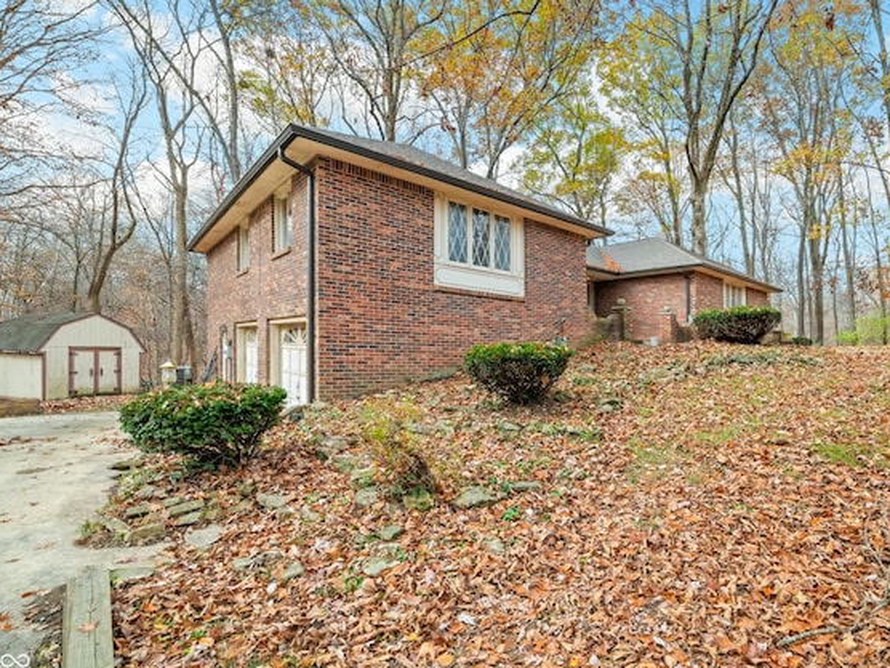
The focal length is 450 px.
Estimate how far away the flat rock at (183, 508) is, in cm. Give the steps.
Opposite edges: (167, 514), (204, 502)
True size ~ 35.0 cm
Size in the image = sqrt((204 - 167)**2 + (514 - 502)**2) = 39 px
Depth = focal length * true size / size in the image = 450 * 35.0 / 39 = 403.8 cm
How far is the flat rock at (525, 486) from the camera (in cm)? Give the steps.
Opposite edges: (506, 487), (540, 485)
True size ~ 32.1 cm
Size in the image = sqrt((540 - 506)**2 + (487 - 485)**2) = 34 px
Depth = focal length * true size / size in the image = 450 * 32.1 / 34 = 424.9 cm
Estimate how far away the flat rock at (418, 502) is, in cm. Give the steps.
Opposite edges: (403, 505), (433, 500)
True size ~ 25.7 cm
Size in the image = sqrt((433 - 403)**2 + (505 - 500)**2) = 30 px
Depth = focal length * true size / size in the image = 450 * 25.7 / 30 = 385.5 cm
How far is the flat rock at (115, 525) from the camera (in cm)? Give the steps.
Opposite edges: (100, 519), (130, 532)
True size ~ 28.0 cm
Size in the image = sqrt((130 - 100)**2 + (532 - 519)**2) = 33 px
Depth = focal length * true size / size in the image = 450 * 28.0 / 33 = 381.8 cm
